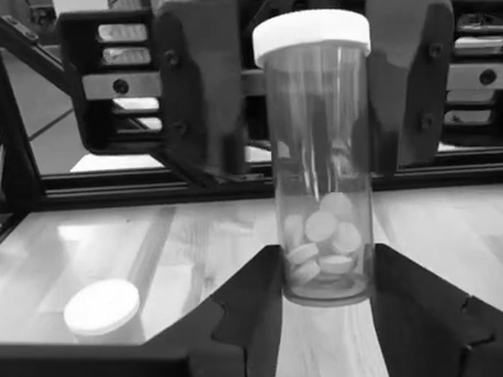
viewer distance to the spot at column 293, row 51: 8.7 cm
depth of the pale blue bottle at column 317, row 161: 8.9 cm
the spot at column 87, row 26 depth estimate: 16.2 cm
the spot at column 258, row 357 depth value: 6.8 cm
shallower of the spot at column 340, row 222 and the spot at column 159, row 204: the spot at column 340, row 222
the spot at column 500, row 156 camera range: 52.1 cm
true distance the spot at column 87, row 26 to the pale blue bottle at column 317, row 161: 12.0 cm
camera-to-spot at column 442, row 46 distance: 13.1 cm
